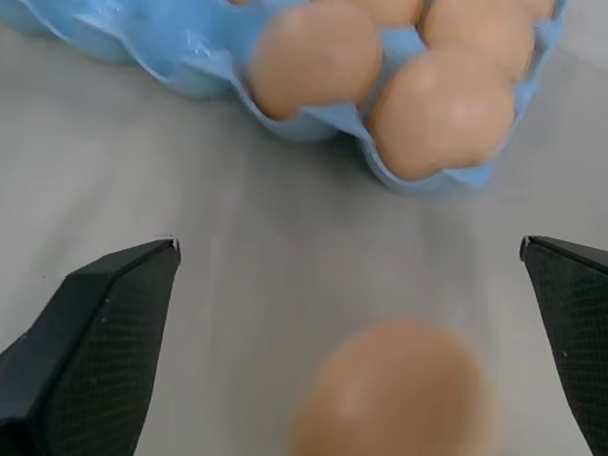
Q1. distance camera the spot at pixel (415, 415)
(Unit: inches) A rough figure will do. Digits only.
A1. 4

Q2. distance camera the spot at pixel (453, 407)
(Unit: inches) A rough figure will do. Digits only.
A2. 4

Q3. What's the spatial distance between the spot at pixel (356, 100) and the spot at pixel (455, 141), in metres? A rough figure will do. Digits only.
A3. 0.04

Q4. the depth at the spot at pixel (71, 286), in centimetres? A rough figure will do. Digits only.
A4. 7

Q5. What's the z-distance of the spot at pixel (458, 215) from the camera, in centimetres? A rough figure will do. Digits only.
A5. 18

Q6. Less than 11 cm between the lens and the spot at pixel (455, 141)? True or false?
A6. False.

